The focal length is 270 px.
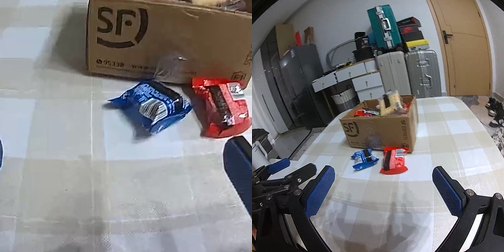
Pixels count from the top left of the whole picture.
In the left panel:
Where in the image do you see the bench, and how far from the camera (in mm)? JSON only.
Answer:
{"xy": [16, 65], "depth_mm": 302}

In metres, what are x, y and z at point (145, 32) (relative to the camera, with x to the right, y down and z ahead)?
(0.019, -0.092, 0.249)

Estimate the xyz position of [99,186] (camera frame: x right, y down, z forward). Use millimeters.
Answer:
(-22, 52, 225)

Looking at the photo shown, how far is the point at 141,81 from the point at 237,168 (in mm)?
218

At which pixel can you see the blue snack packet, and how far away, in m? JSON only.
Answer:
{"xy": [149, 106], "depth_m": 0.251}

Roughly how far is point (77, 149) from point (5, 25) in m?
0.242

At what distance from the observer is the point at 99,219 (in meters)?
0.207

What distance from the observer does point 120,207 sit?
0.215m

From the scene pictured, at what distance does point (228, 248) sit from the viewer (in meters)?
0.197

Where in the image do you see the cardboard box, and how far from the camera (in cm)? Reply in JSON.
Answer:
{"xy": [175, 34], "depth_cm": 24.9}

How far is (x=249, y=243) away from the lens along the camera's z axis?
19.9 centimetres

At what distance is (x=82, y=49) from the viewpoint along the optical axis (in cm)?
33.3

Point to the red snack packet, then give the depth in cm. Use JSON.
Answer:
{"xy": [223, 106], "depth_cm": 26.1}

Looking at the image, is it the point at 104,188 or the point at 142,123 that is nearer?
the point at 104,188

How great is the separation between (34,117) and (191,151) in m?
0.159

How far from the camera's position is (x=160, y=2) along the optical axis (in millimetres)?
227

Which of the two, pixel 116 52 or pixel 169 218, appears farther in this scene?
pixel 116 52

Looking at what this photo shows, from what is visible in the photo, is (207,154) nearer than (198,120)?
Yes

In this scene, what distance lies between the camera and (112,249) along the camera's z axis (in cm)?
19.2

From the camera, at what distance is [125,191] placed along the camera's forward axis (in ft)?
0.735

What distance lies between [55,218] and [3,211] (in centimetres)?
4.3
